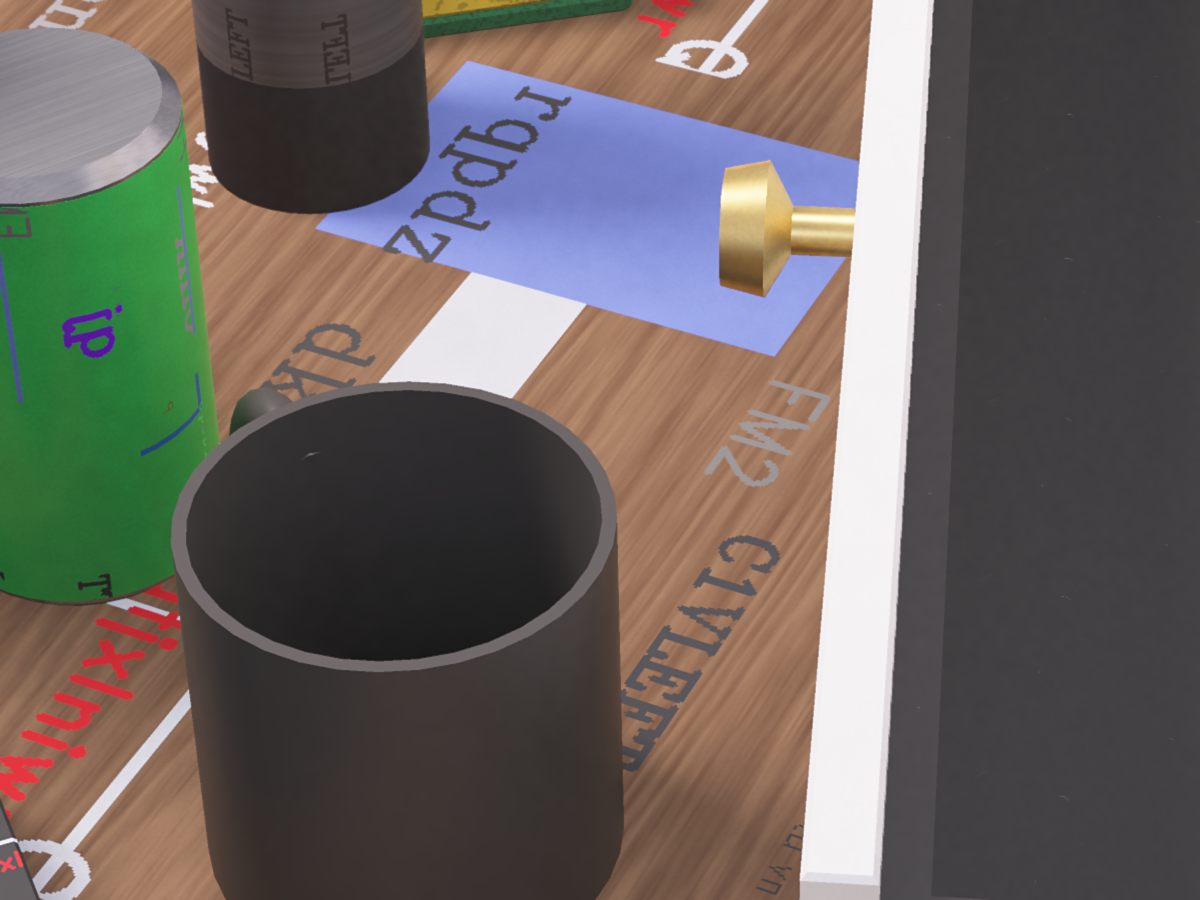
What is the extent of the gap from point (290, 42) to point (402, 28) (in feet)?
0.10

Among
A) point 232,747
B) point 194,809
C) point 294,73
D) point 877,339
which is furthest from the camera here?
point 294,73

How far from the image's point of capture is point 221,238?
0.99m

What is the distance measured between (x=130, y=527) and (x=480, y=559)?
0.09 metres

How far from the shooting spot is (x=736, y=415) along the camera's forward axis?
92.4 centimetres

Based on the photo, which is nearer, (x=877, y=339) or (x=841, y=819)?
(x=841, y=819)

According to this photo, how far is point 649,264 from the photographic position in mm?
973

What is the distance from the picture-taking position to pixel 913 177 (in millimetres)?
712

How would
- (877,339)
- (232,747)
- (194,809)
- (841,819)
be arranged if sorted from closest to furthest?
(841,819) < (877,339) < (232,747) < (194,809)

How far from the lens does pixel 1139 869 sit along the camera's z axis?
0.67 m

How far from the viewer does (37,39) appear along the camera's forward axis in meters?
0.84

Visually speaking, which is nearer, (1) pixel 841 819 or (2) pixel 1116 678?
(1) pixel 841 819

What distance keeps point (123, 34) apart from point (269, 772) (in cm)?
36.3

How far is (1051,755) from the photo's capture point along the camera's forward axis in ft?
2.27

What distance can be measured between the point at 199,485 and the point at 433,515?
0.211 feet

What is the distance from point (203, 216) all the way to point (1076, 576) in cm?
34.1

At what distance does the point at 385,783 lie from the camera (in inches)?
29.37

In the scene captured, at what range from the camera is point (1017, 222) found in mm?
819

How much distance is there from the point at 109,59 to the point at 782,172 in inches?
9.19

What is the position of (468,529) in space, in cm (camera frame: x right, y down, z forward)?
(-2.9, 1.7, 81.6)

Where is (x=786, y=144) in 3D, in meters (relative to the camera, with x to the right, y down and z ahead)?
(0.050, -0.082, 1.014)

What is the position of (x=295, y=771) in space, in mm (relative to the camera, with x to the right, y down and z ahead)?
(-61, 64, 750)

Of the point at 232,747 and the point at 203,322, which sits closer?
the point at 232,747
